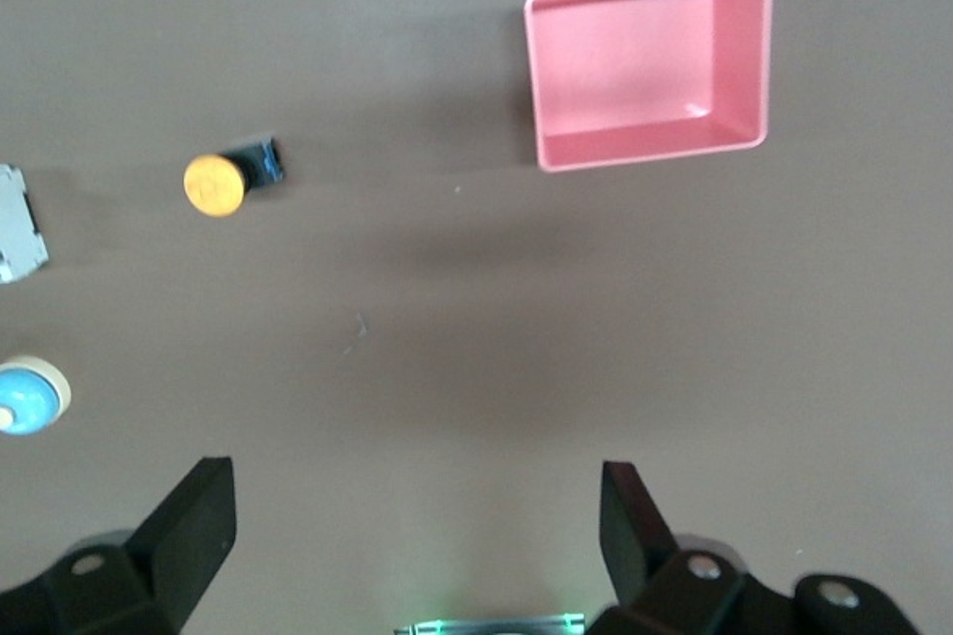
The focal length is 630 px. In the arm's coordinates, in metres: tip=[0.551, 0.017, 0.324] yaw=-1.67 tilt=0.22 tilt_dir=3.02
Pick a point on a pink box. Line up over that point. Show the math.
Pink box: pixel (649, 66)
Going straight down, the gripper lands at: (448, 186)
Gap right in the image ≈ 0.144 m
Gap up in the image ≈ 0.088 m
Image right, in the arm's axes = (cos(yaw), sin(yaw)) = (cos(-1.67), sin(-1.67)) = (-0.099, -0.995)
Image up, in the arm's axes = (-sin(yaw), cos(yaw)) = (0.995, -0.099)
Move = gap right × image right + gap up × image up = 0.144 × (-0.099, -0.995) + 0.088 × (0.995, -0.099) = (0.073, -0.152) m
New position = tip + move = (0.551, 0.017) + (0.073, -0.152) = (0.624, -0.135) m
Distance to move = √(0.073² + (-0.152)²) = 0.169 m
Lined up to begin with (within 0.02 m)? 0.169 ≥ 0.02, so no
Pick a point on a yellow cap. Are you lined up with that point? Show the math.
Yellow cap: pixel (215, 184)
Going straight down, the gripper lands at: (448, 186)
Gap right in the image ≈ -0.146 m
Gap up in the image ≈ 0.022 m
Image right, in the arm's axes = (cos(yaw), sin(yaw)) = (cos(-1.67), sin(-1.67)) = (-0.099, -0.995)
Image up, in the arm's axes = (-sin(yaw), cos(yaw)) = (0.995, -0.099)
Move = gap right × image right + gap up × image up = -0.146 × (-0.099, -0.995) + 0.022 × (0.995, -0.099) = (0.036, 0.143) m
New position = tip + move = (0.551, 0.017) + (0.036, 0.143) = (0.587, 0.160) m
Distance to move = √(0.036² + 0.143²) = 0.147 m
Lined up (within 0.02 m)? 0.147 ≥ 0.02, so no
